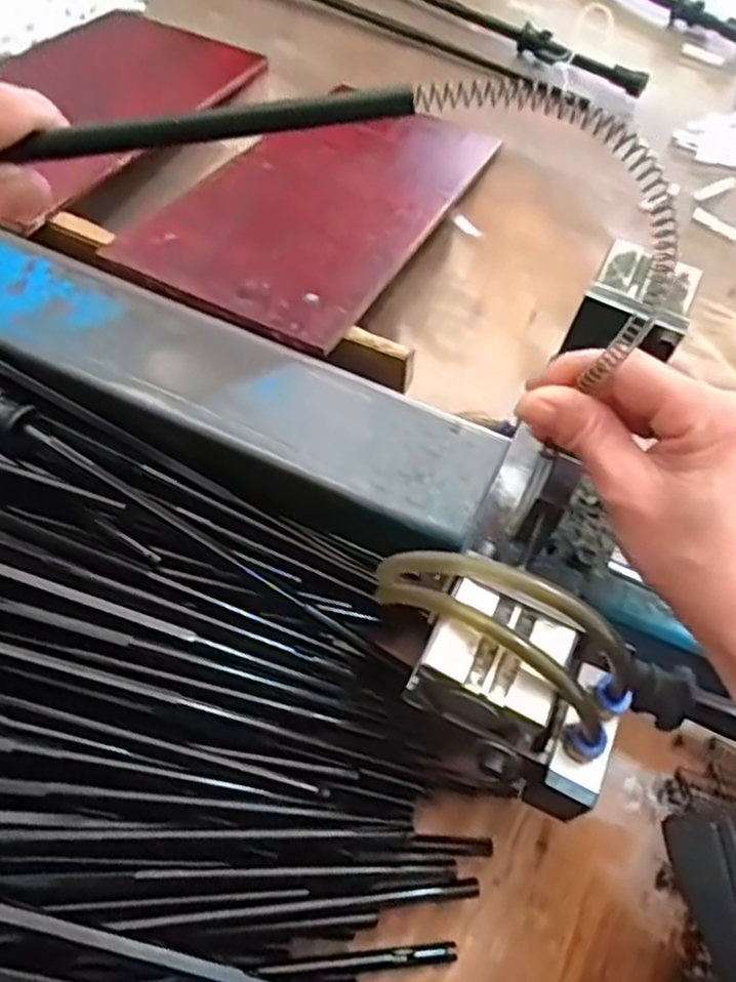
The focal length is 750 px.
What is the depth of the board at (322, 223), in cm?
58.8
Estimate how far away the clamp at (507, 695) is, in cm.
31.2
